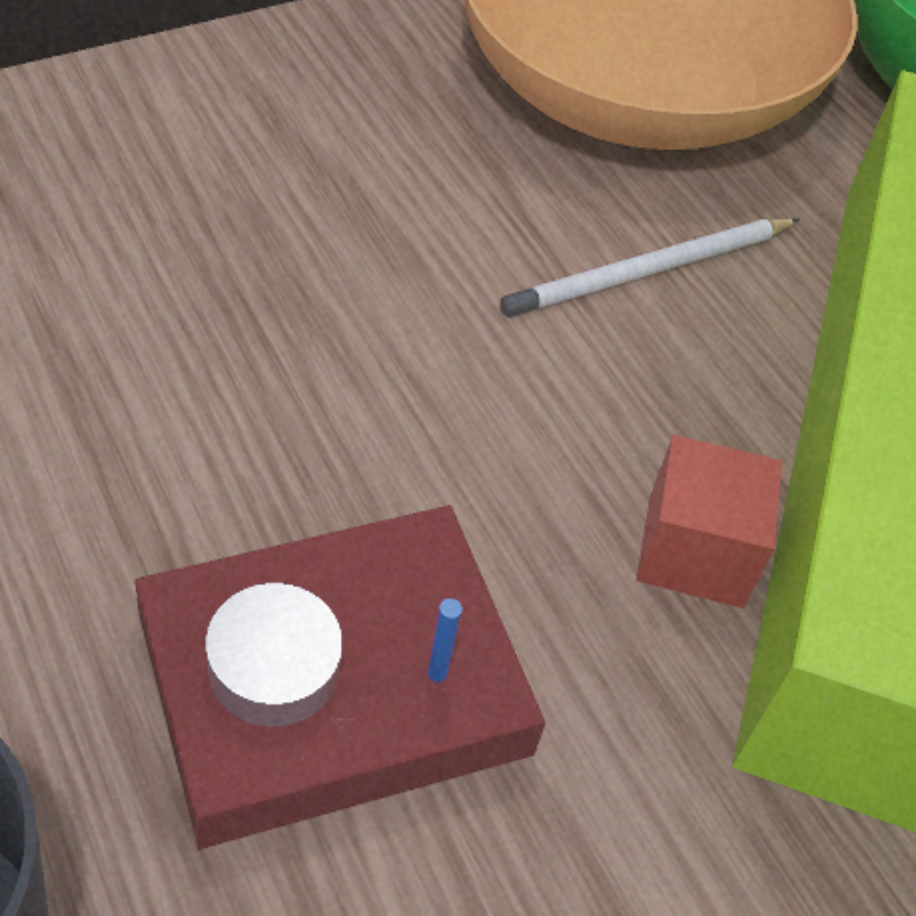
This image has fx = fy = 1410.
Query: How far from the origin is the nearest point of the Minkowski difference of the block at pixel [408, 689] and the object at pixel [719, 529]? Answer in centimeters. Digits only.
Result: 5.0
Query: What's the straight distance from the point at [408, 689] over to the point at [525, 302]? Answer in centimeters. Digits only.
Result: 16.1
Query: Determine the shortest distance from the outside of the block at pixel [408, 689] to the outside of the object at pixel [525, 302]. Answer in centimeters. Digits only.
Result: 9.4
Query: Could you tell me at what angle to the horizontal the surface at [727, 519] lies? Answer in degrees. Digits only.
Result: 0
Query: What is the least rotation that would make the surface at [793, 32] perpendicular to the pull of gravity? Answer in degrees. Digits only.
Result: 48
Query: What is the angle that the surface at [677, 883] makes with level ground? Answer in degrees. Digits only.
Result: 0
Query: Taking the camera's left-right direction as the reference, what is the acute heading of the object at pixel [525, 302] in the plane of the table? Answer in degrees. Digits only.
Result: 26
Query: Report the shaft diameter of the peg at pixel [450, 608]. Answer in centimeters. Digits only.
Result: 0.5
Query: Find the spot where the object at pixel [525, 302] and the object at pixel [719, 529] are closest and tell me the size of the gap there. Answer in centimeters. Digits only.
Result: 8.1
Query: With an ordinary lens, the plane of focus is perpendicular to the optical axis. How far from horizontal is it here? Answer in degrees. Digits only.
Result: 37
